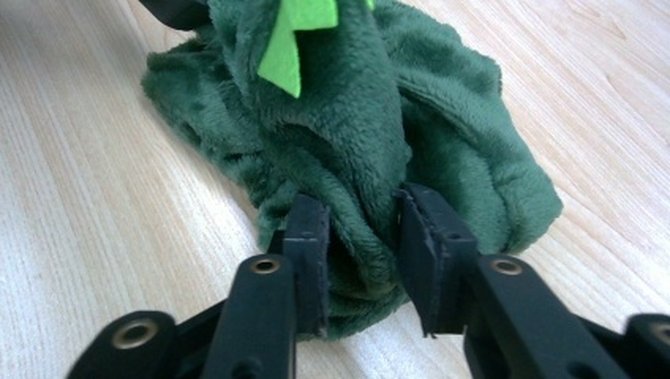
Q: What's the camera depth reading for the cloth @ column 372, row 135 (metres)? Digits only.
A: 0.089
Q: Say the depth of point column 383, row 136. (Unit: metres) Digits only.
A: 0.091
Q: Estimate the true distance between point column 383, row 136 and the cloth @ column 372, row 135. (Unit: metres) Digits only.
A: 0.004
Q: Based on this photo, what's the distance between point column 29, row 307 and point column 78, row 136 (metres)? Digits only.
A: 0.073
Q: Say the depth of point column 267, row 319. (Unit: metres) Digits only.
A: 0.055
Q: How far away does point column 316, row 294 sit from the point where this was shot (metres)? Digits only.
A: 0.074
